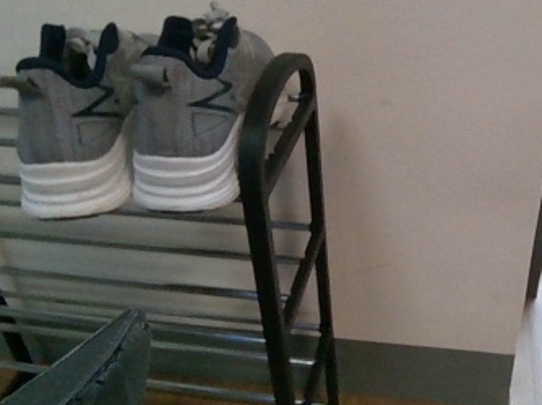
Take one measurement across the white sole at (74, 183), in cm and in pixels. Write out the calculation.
Real size ≈ 8.2 cm
Opposite edges: (21, 202), (129, 165)
Size in the image = sqrt((129 - 21)^2 + (202 - 165)^2) = 114 px
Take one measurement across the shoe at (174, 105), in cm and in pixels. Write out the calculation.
Real size ≈ 7.4 cm
Opposite edges: (137, 96), (241, 121)
Size in the image = sqrt((241 - 137)^2 + (121 - 96)^2) = 107 px
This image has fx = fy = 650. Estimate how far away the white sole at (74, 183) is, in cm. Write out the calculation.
Distance = focal length * real size / size in the image = 650 * 8.2 / 114 = 46.8 cm
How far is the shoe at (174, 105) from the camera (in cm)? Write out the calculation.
Distance = focal length * real size / size in the image = 650 * 7.4 / 107 = 45.0 cm
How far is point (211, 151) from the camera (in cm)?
45.9
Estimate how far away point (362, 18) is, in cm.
58.1
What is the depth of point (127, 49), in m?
0.47
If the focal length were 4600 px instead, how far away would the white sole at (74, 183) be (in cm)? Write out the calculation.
Distance = focal length * real size / size in the image = 4600 * 8.2 / 114 = 330.9 cm
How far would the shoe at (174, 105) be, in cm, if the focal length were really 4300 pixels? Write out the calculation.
Distance = focal length * real size / size in the image = 4300 * 7.4 / 107 = 297.4 cm
